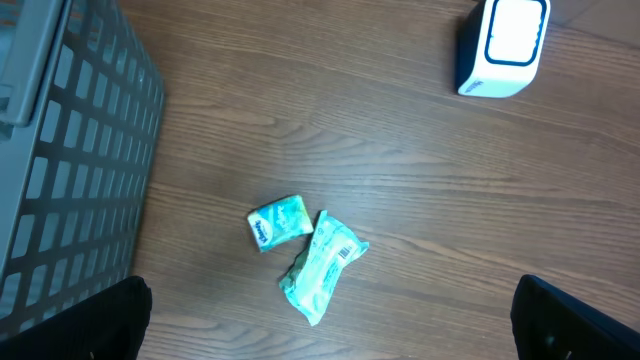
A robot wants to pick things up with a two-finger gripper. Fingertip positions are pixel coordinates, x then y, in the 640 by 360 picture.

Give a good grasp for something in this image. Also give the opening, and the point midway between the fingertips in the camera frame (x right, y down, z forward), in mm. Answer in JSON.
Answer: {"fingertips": [[270, 196], [290, 245]], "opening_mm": 72, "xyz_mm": [-56, 53, 438]}

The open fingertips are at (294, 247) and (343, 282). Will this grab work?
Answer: Yes

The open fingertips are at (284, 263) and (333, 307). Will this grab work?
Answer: Yes

